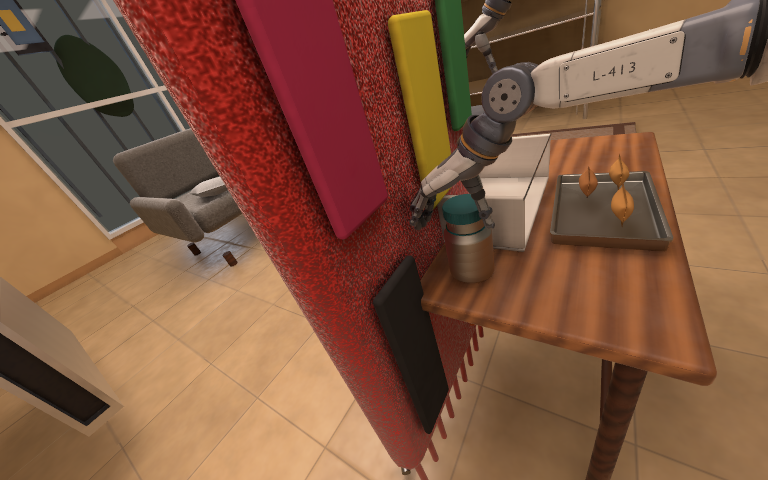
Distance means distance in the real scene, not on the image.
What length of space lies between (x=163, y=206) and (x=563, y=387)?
253.7 cm

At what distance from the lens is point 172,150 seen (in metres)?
2.621

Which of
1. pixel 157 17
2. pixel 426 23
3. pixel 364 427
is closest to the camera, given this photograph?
pixel 157 17

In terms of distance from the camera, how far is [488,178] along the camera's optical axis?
91.5 centimetres

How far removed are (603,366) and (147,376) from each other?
7.207 feet

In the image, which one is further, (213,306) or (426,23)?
(213,306)

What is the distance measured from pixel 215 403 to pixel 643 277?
5.515 ft

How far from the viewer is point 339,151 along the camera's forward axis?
1.136 ft

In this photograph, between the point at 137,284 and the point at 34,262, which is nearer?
the point at 137,284

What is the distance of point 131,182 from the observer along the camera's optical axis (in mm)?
2439

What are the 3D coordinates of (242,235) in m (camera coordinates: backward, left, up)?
(-2.967, 1.470, 0.047)

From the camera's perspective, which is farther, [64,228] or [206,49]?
[64,228]

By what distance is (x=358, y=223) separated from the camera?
39.0 cm

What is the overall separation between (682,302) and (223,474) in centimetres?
148.3

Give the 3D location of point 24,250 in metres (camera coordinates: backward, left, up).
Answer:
(-2.862, 3.603, -0.105)

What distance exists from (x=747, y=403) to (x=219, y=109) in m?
1.514

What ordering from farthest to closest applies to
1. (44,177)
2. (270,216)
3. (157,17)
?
(44,177) → (270,216) → (157,17)

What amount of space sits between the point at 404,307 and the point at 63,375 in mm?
1326

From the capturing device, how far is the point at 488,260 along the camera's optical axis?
0.544 metres

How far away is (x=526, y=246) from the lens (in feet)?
2.027

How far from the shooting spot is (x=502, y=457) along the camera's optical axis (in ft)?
2.982

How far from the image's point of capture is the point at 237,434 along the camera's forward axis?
1.205m

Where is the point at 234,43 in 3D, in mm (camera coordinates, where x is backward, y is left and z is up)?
(-259, 136, 178)
